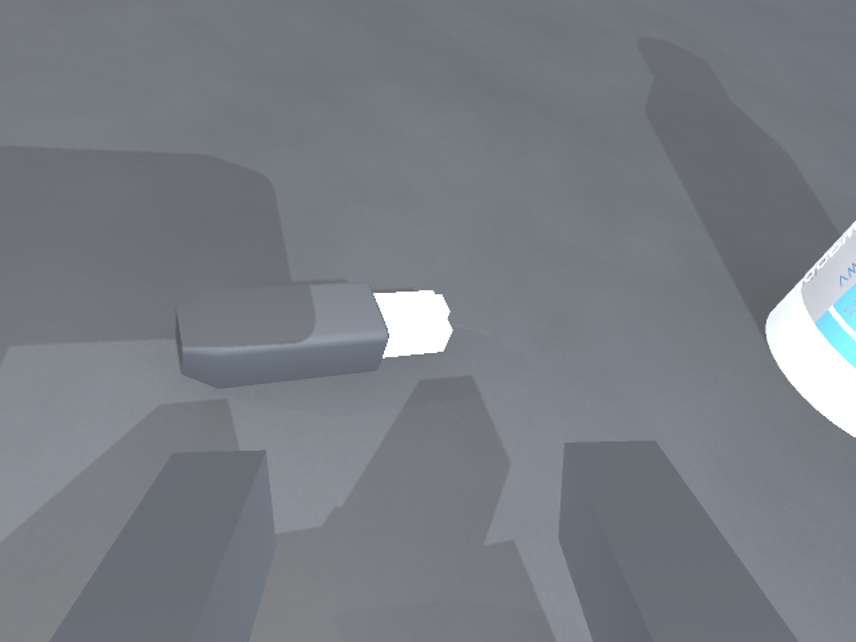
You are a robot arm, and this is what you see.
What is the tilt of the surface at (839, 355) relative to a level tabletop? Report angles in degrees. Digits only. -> 88
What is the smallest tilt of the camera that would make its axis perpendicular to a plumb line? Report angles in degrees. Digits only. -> 43
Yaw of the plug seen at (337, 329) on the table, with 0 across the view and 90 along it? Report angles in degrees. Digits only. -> 21
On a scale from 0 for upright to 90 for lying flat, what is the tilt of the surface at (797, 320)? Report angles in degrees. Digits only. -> 0
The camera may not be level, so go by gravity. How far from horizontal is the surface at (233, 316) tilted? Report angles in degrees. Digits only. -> 0
